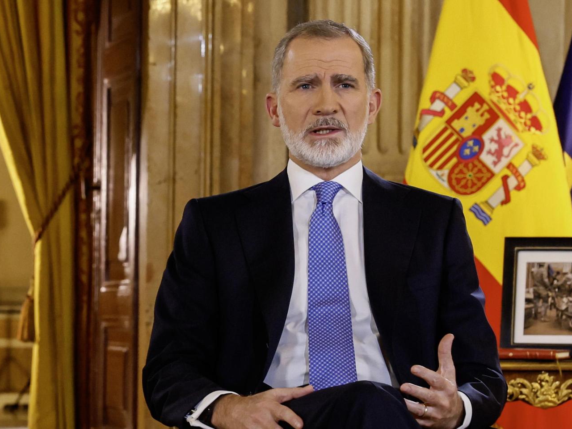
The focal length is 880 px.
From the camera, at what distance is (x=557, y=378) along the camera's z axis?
2.47 metres

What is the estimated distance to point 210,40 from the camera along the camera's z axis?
3.90 m

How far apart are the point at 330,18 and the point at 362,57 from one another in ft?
5.88

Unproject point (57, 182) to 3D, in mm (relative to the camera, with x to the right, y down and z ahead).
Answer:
(-1364, -188, 5293)

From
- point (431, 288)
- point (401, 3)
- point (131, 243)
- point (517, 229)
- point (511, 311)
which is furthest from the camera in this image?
point (131, 243)

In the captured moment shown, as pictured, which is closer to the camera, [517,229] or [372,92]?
[372,92]

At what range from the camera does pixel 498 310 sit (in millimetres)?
3104

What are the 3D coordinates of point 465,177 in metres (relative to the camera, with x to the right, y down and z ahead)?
(0.66, -0.14, 3.23)

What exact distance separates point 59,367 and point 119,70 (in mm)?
1751

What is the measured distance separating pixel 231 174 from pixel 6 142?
1.87 metres

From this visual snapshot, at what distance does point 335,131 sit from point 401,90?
188cm

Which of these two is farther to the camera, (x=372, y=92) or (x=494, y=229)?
(x=494, y=229)

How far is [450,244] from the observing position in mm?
1920

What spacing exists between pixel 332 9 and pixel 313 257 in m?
2.07

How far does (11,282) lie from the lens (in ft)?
24.3

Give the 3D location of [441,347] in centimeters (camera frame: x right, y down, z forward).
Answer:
(30, 26, 168)

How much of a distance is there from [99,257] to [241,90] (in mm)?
1672

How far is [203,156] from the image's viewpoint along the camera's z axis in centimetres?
390

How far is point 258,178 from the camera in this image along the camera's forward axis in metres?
3.95

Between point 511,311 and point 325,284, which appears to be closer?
point 325,284

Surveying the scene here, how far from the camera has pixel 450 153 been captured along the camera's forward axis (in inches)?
127

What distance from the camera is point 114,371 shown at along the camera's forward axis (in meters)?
4.81

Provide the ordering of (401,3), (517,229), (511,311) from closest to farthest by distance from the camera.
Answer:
(511,311)
(517,229)
(401,3)
